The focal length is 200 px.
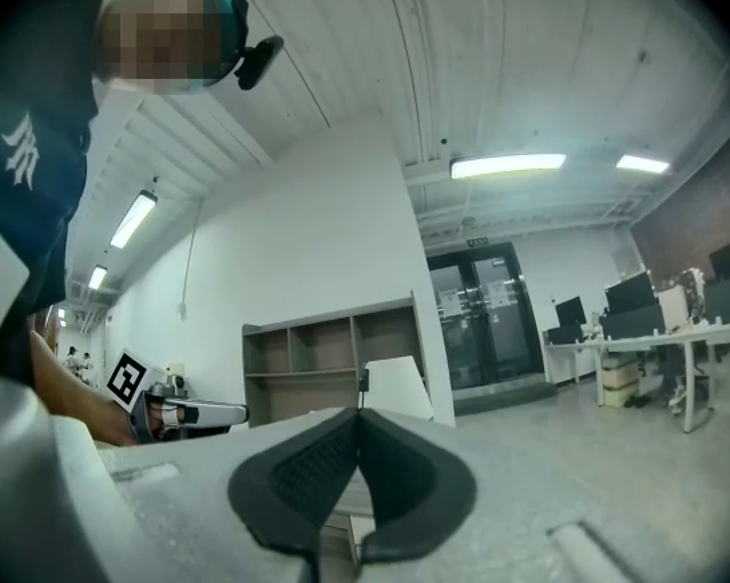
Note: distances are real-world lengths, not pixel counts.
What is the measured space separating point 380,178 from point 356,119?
79.9 centimetres

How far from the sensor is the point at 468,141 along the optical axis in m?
1.674

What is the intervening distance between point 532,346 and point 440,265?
2.140 m

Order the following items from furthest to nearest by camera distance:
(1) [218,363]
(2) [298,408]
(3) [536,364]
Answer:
(3) [536,364] → (1) [218,363] → (2) [298,408]

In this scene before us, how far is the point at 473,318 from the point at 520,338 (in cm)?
87.0

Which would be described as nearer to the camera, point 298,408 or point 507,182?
point 298,408

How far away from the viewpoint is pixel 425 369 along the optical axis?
0.684 meters

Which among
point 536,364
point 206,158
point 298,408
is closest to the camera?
point 298,408

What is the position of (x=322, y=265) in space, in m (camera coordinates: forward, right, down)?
(1.066, -0.224, -0.141)

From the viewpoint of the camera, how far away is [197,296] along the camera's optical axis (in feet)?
4.459

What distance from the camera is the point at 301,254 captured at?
1128 millimetres

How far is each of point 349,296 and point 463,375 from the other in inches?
114.51

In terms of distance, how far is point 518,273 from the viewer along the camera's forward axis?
3.120 m

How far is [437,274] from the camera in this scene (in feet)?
11.793

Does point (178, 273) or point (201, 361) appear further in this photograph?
point (178, 273)

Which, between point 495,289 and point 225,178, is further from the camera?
point 495,289

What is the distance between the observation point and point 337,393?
2.832ft

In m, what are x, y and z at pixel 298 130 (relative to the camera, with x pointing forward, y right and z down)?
(1.433, -0.545, -1.374)

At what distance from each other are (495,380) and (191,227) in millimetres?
4571

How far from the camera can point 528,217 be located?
292.7 centimetres

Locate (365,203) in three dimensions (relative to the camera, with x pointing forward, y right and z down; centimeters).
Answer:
(110.2, 0.5, -49.5)

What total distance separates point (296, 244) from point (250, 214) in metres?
0.609

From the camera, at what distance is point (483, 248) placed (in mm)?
3422
